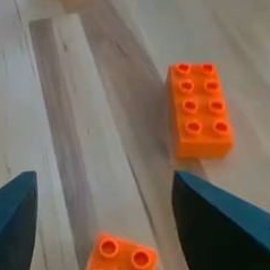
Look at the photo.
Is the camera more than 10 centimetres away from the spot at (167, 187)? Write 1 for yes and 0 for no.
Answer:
1
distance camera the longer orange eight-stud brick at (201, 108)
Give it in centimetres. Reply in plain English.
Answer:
Measured from the camera, the longer orange eight-stud brick at (201, 108) is 24.0 centimetres away.
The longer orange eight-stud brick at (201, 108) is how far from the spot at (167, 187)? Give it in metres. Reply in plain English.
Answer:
The estimated distance from the longer orange eight-stud brick at (201, 108) to the spot at (167, 187) is 0.054 metres.
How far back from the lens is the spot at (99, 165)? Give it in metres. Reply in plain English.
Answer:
The spot at (99, 165) is at a depth of 0.232 metres.
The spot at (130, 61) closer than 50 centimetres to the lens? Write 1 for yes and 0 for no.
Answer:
1
